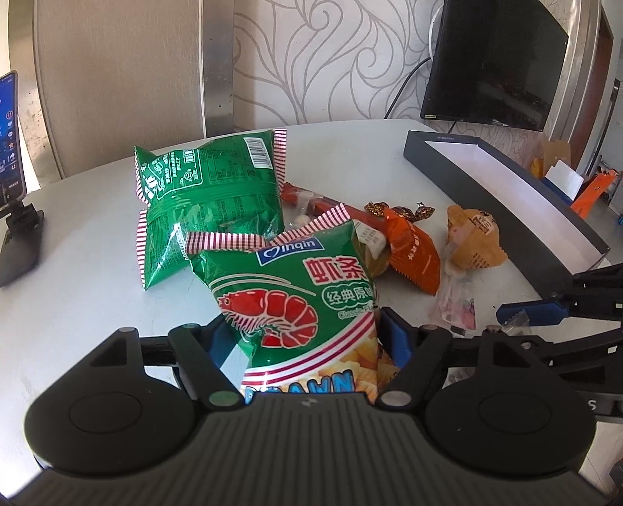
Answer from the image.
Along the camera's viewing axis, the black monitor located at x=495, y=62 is 59.4 cm out.
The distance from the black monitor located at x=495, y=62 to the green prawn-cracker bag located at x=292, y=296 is 90.5 cm.
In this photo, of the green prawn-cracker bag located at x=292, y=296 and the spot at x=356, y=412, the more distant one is the green prawn-cracker bag located at x=292, y=296.
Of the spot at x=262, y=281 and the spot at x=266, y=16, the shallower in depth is the spot at x=262, y=281.
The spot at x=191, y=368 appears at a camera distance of 7.1 cm.
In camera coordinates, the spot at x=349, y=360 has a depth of 10.6 cm.
